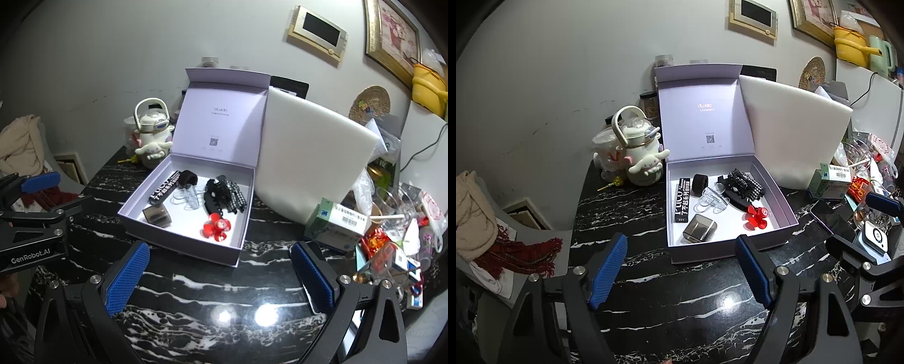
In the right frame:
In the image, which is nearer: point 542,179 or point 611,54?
point 611,54

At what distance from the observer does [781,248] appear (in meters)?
0.27

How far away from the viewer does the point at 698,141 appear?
39.6cm

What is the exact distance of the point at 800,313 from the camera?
0.548 ft

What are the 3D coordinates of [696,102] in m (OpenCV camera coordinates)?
(0.041, -0.216, 0.391)

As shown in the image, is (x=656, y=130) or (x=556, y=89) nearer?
(x=656, y=130)

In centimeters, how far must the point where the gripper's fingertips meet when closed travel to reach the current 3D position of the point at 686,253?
14.1

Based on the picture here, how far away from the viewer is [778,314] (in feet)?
0.15

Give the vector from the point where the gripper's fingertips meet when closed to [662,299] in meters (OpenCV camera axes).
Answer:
(-0.025, 0.137, 0.098)

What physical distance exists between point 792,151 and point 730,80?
0.25 metres

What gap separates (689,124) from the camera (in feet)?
1.29

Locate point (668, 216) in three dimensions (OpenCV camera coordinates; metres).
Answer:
(-0.018, 0.046, 0.288)

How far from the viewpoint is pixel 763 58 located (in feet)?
1.60

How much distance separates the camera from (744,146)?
394mm

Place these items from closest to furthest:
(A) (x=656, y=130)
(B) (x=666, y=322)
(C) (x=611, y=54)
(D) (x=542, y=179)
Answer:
1. (B) (x=666, y=322)
2. (A) (x=656, y=130)
3. (C) (x=611, y=54)
4. (D) (x=542, y=179)

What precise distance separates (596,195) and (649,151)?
0.20m

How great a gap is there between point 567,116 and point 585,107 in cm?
7.9

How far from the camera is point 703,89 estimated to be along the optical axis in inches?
15.30

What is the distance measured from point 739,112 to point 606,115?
0.44 metres

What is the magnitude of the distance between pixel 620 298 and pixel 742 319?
196mm

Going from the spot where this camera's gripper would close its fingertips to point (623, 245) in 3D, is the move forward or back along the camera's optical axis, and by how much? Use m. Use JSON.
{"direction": "back", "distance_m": 0.024}

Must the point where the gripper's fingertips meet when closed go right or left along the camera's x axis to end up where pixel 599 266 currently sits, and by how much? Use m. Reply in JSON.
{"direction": "left", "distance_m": 0.041}

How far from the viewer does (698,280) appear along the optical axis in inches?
9.76

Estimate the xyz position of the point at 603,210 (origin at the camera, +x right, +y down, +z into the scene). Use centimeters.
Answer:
(-18.2, 5.1, 38.5)

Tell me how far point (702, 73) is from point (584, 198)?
46.1cm

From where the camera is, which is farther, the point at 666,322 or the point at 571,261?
the point at 571,261

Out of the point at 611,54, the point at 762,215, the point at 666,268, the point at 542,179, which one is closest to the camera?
the point at 666,268
